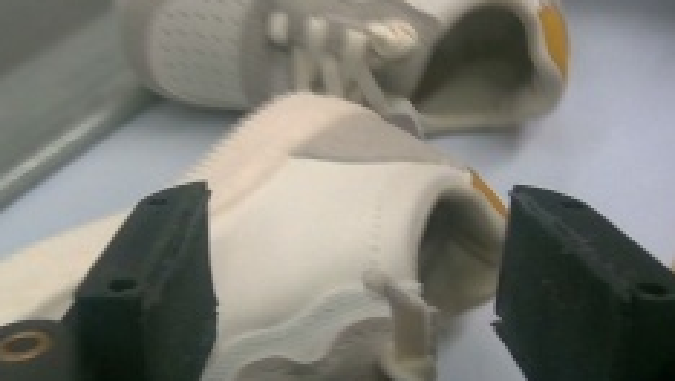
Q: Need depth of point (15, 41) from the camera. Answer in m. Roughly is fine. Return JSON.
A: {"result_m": 0.30}
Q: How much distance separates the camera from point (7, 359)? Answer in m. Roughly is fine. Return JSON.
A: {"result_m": 0.06}
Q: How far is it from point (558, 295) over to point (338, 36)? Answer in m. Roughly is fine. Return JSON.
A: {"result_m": 0.13}
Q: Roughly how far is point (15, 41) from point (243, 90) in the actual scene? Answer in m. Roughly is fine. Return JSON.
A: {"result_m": 0.15}
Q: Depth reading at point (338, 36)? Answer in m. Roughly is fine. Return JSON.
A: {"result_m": 0.20}
